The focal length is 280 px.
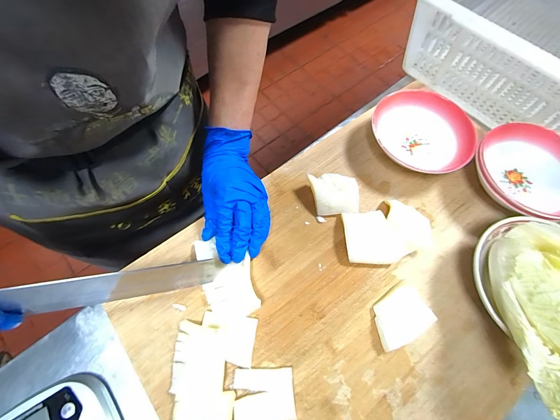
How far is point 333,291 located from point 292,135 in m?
1.206

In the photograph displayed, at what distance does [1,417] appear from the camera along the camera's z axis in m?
0.271

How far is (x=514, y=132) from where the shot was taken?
1.183 feet

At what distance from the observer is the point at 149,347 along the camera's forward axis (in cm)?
29.7

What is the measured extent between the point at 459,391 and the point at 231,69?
0.428m

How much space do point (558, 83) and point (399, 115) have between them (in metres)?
0.171

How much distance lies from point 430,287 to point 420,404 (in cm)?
12.2

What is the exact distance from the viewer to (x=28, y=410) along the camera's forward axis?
275mm

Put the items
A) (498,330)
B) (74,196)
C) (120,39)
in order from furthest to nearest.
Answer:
1. (498,330)
2. (74,196)
3. (120,39)

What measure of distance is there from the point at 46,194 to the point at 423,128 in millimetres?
465

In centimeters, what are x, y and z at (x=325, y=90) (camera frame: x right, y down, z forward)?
(23.9, -62.8, 145.3)

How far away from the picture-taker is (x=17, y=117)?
0.175 meters

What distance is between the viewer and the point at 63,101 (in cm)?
18.1

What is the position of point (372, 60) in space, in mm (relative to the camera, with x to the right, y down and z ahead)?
(522, -839, 1552)

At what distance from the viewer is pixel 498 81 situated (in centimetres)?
38.7

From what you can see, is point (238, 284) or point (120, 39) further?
point (238, 284)

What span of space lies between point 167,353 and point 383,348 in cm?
23.2

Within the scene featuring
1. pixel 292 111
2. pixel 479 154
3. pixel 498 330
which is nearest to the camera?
pixel 498 330

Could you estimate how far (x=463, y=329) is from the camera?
31.1cm

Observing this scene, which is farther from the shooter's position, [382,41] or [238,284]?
[382,41]

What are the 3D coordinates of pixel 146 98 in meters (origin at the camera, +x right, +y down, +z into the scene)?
(-0.104, -0.087, 0.215)

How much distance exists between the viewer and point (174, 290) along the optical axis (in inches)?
12.58
